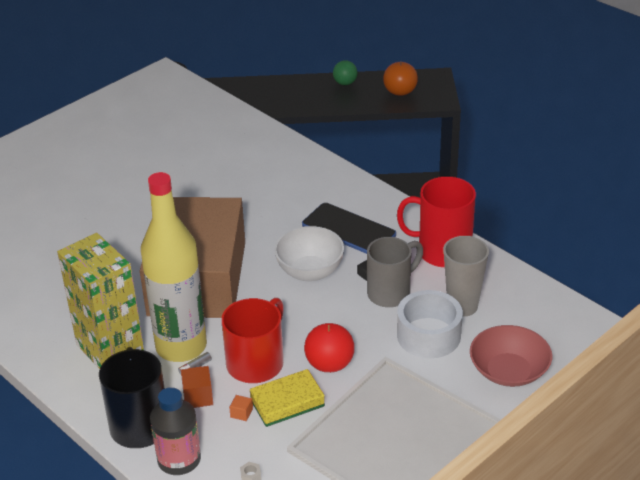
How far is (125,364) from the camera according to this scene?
1692mm

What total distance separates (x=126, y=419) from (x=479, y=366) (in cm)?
49.6

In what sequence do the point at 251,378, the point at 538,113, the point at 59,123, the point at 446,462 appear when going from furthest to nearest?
the point at 538,113 > the point at 59,123 > the point at 251,378 > the point at 446,462

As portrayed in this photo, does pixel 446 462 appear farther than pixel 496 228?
No

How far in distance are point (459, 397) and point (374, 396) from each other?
117mm

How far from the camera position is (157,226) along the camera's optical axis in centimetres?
167.8

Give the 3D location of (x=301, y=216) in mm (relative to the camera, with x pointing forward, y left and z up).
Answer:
(2063, 30, 39)

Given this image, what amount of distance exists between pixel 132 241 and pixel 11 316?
9.35 inches

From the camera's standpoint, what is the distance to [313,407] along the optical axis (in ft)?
5.66

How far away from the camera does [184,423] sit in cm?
159.8

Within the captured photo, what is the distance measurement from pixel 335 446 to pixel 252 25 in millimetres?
2948

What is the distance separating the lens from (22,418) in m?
3.01

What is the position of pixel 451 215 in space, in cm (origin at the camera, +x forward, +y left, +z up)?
(188.9, -19.8, 3.7)

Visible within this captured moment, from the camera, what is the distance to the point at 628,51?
422.7 centimetres

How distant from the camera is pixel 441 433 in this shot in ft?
5.54

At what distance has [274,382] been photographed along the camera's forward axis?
173.9 centimetres

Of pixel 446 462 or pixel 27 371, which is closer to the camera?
pixel 446 462
